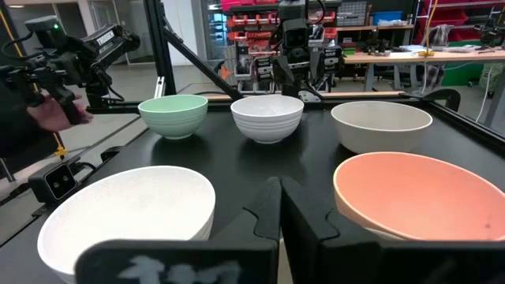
Input: Would a 28 centimeters slot accommodate the mint green bowl at (174, 113) widthwise?
Output: yes
Input: Depth comparison between the salmon-orange bowl at (413, 197) and the mint green bowl at (174, 113): which is farther?
Output: the mint green bowl
